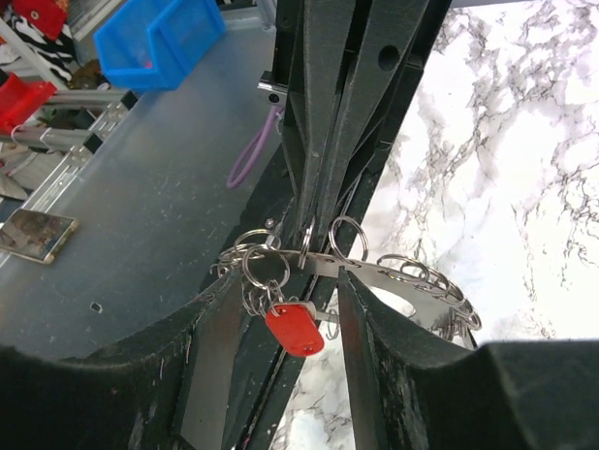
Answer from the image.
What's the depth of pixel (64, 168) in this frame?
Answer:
around 27.4 inches
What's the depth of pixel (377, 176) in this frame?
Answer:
around 17.5 inches
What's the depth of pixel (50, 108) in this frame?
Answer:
around 33.3 inches
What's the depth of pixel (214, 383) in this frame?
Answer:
around 4.1 inches
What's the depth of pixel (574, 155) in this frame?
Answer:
around 14.7 inches
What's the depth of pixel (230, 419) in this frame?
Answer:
around 13.6 inches
